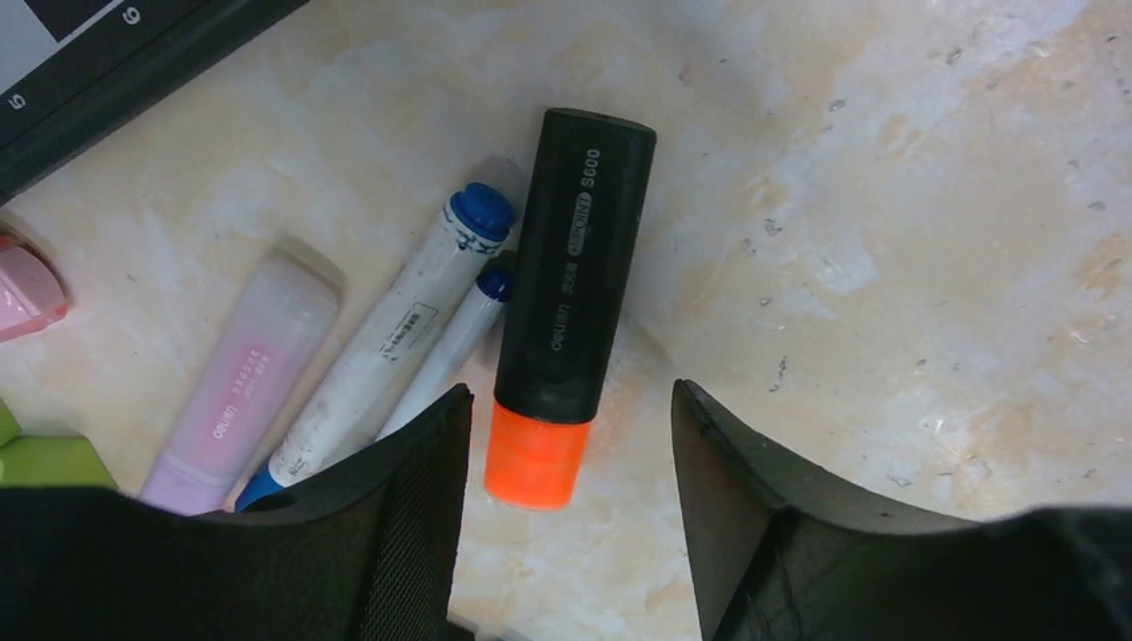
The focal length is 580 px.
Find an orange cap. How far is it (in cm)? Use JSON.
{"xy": [535, 448], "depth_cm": 15.0}
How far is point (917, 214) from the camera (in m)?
0.127
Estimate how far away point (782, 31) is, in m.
0.114
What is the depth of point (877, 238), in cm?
13.1
